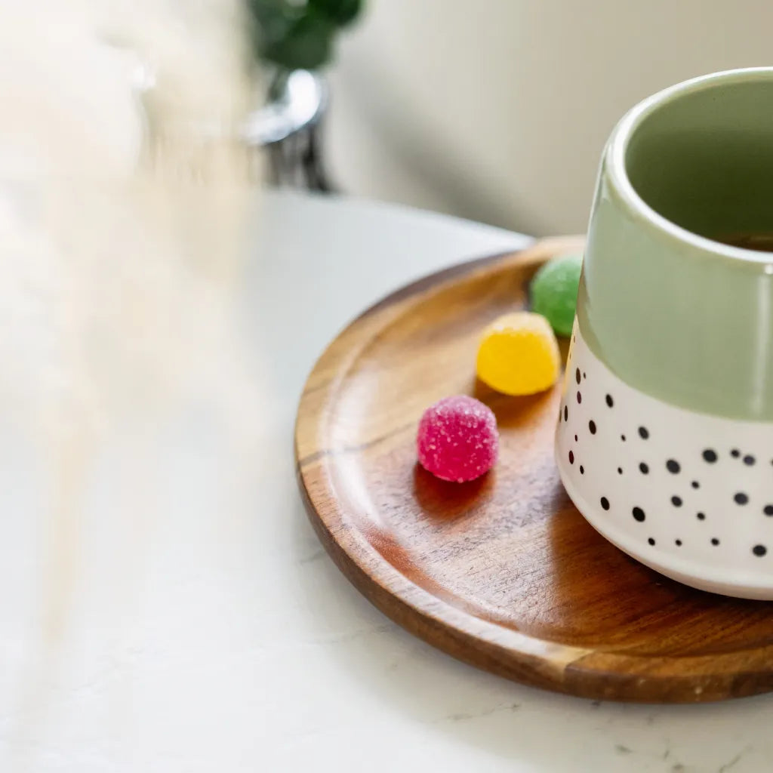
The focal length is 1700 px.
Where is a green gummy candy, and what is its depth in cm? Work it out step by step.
Location: (557, 291)
Edge pixels: (553, 329), (562, 255)
Apparent size = sqrt((562 - 553)^2 + (329 - 255)^2) = 75 px
Real size: about 1.9 cm
Depth = focal length * real size / apparent size = 1700 * 1.9 / 75 = 43.1 cm
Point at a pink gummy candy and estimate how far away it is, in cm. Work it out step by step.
Location: (457, 439)
Edge pixels: (450, 480), (465, 395)
Apparent size = sqrt((465 - 450)^2 + (480 - 395)^2) = 86 px
Real size: about 2.0 cm
Depth = focal length * real size / apparent size = 1700 * 2.0 / 86 = 39.5 cm
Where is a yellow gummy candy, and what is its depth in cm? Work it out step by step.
Location: (518, 354)
Edge pixels: (487, 383), (549, 324)
Apparent size = sqrt((549 - 487)^2 + (383 - 324)^2) = 86 px
Real size: about 2.1 cm
Depth = focal length * real size / apparent size = 1700 * 2.1 / 86 = 41.5 cm
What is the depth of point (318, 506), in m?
0.374
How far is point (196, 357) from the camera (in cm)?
44.1
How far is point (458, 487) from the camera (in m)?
0.385
